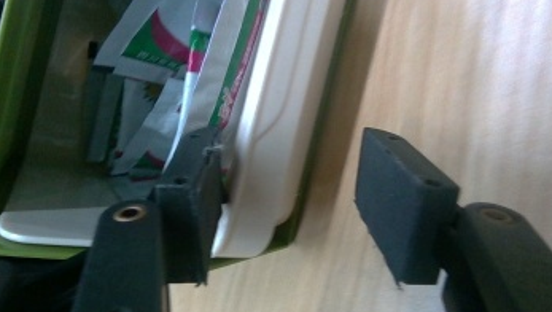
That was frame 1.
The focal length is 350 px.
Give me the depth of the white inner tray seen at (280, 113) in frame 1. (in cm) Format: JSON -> {"result_cm": 11.0}
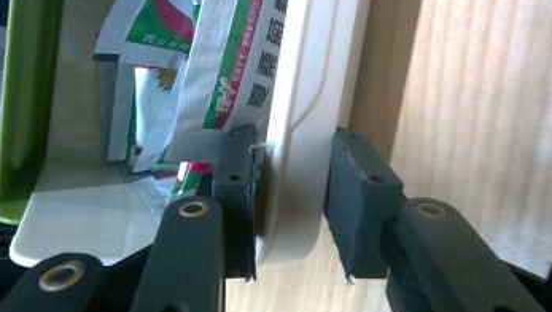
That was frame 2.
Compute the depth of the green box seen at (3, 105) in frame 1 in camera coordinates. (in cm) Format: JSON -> {"result_cm": 10.1}
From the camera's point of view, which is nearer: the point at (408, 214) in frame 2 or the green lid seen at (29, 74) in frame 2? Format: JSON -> {"result": "point at (408, 214) in frame 2"}
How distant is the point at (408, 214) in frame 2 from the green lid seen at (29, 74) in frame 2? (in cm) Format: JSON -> {"result_cm": 13.7}
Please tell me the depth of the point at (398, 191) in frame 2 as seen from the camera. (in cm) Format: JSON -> {"result_cm": 7.4}
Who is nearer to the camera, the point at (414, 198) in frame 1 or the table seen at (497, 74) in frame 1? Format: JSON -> {"result": "point at (414, 198) in frame 1"}
